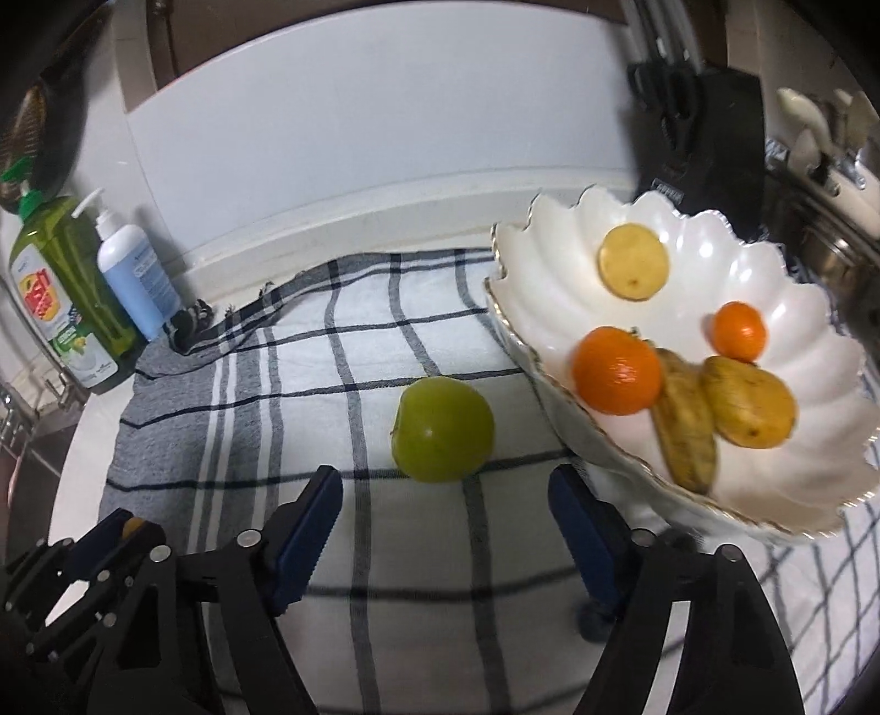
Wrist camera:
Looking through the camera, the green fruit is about 13.6cm away.
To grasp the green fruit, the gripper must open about 4.4cm.
